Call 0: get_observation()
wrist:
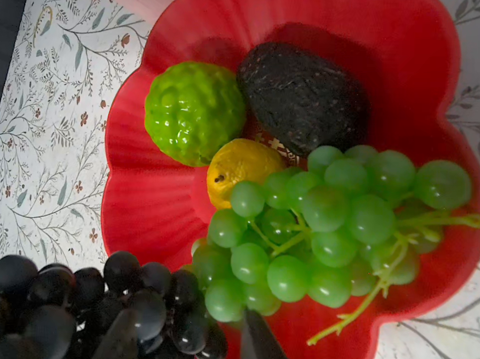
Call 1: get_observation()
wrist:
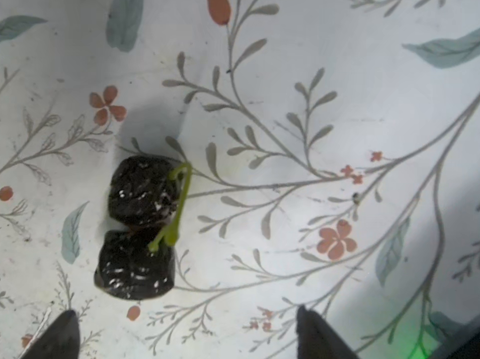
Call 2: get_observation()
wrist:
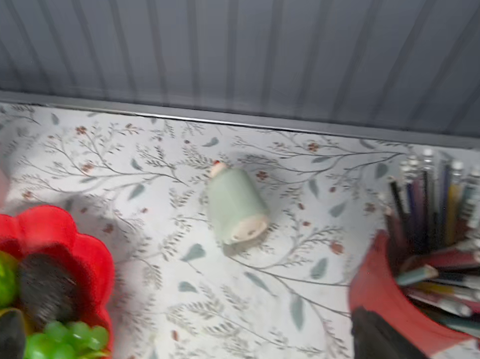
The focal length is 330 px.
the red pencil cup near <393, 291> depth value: 0.27 meters.
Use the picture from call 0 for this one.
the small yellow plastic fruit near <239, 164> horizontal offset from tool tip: Right 0.03 meters.
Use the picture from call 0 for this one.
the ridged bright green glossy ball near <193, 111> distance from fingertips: 0.14 meters.
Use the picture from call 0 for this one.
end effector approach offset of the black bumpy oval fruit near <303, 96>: 0.10 meters.
